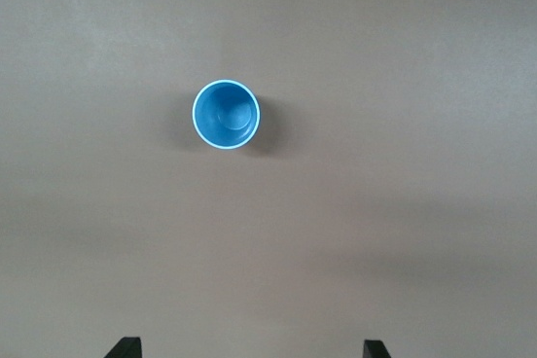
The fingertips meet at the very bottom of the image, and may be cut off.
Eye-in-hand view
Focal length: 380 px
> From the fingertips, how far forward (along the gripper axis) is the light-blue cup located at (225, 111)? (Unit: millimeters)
392 millimeters.
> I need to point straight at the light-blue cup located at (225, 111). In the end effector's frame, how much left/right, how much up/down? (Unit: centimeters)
Left: 6.4 centimeters, up: 15.7 centimeters.
